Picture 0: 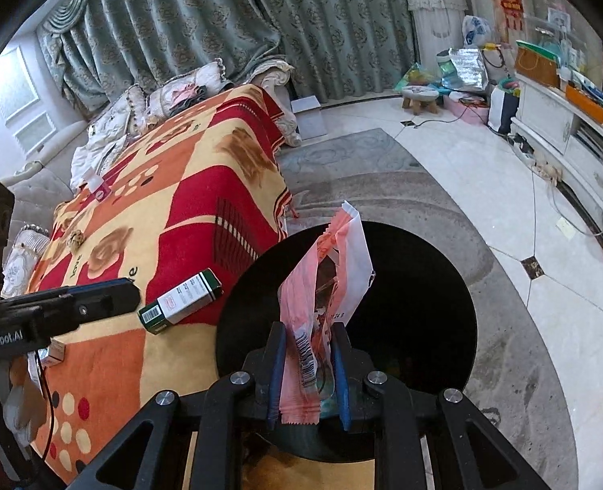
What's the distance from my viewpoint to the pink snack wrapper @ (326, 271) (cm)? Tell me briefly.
It's about 12.4 centimetres away.
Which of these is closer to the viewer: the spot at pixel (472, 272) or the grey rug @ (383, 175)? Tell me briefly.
The spot at pixel (472, 272) is nearer the lens.
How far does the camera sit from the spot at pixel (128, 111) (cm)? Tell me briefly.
Maybe 137.8 centimetres.
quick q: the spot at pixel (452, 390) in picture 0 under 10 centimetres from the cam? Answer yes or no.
Yes
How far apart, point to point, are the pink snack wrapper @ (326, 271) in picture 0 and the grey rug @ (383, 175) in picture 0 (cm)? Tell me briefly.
99.9 centimetres or so.
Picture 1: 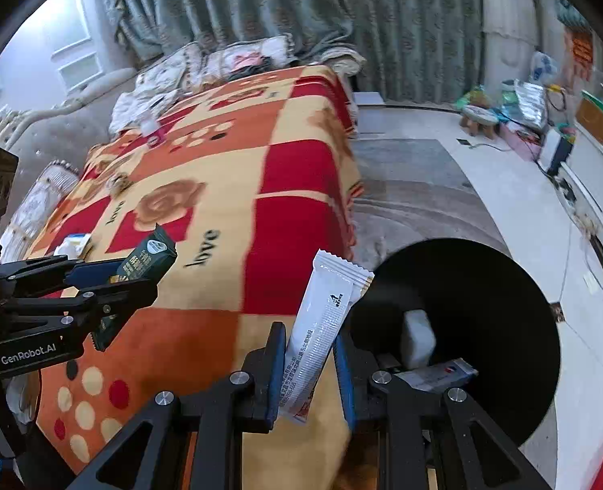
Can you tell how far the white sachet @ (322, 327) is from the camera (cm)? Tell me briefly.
Close to 10.2 centimetres.
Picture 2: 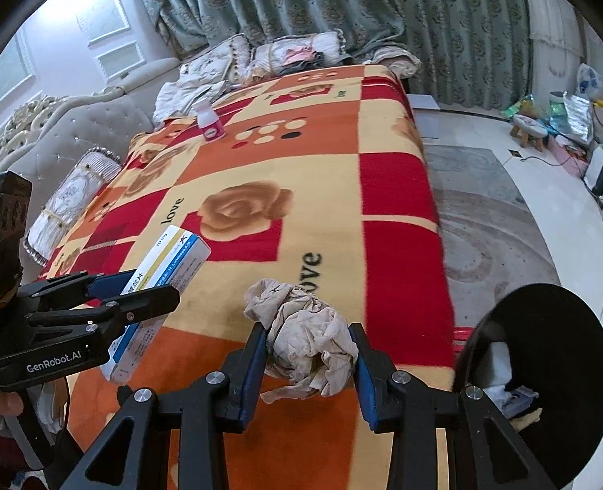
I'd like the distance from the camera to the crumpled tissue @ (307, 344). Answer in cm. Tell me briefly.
8.8 centimetres from the camera.
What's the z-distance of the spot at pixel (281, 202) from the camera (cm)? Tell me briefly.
It's roughly 28.0 centimetres from the lens.
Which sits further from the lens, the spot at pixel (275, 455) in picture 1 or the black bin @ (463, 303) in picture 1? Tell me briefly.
Looks like the black bin @ (463, 303) in picture 1.
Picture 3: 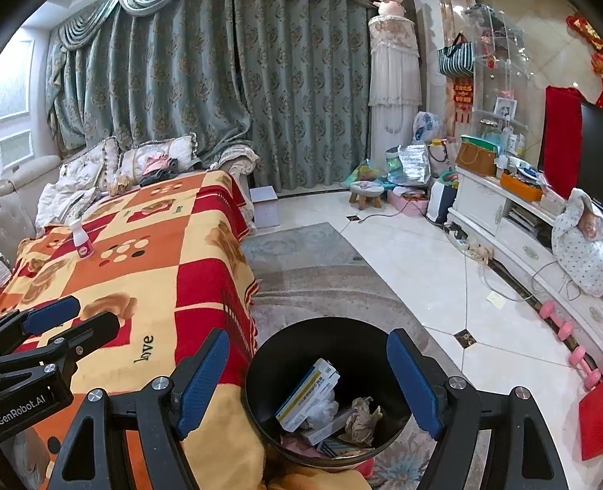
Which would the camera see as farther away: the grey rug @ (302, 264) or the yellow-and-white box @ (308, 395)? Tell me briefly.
The grey rug is farther.
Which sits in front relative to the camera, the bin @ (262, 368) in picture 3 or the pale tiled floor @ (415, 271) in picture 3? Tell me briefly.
The nearer one is the bin.
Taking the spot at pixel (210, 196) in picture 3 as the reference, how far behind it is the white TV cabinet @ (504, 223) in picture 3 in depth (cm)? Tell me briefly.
by 31.5 centimetres
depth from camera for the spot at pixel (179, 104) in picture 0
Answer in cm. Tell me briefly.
114.6 centimetres, roughly.
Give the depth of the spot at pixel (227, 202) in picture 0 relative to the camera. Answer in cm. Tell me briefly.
31.9 centimetres, roughly.
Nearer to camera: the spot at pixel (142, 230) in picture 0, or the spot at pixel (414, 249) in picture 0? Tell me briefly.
Going with the spot at pixel (414, 249) in picture 0.
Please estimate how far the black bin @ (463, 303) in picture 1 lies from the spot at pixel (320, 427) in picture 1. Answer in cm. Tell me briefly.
Somewhere around 20.9 centimetres.
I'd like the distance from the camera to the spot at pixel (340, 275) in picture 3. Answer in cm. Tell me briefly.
Depth: 116.3 centimetres.
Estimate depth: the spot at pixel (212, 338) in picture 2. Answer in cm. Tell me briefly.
The depth is 18.9 centimetres.
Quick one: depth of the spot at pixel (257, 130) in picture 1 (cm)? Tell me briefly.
Somewhere near 40.0 centimetres.
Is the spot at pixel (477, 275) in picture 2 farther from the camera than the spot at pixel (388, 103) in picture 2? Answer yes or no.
Yes
